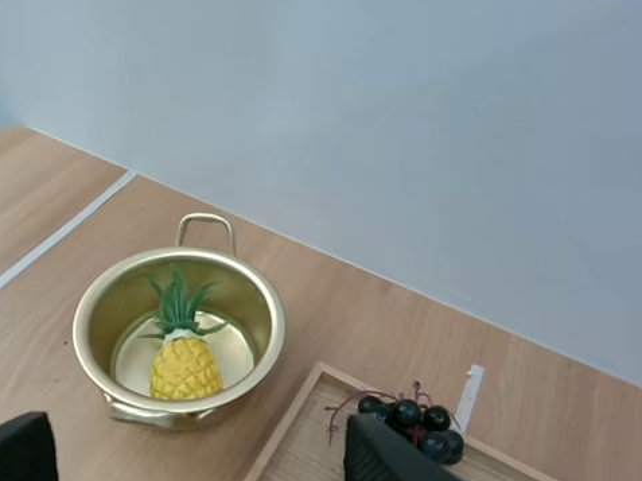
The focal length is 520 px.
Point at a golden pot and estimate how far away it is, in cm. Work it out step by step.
Pixel: (113, 313)
Edges: (98, 387), (262, 276)
Size in the image = √((262 - 98)² + (387 - 276)²) = 198 px
Physical size ≈ 16.1 cm
Depth = focal length · physical size / size in the image = 520 · 16.1 / 198 = 42.3 cm
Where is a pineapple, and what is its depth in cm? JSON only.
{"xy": [185, 371], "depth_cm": 39.9}
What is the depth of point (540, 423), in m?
0.452
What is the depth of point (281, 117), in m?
0.490
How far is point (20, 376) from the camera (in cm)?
45.3
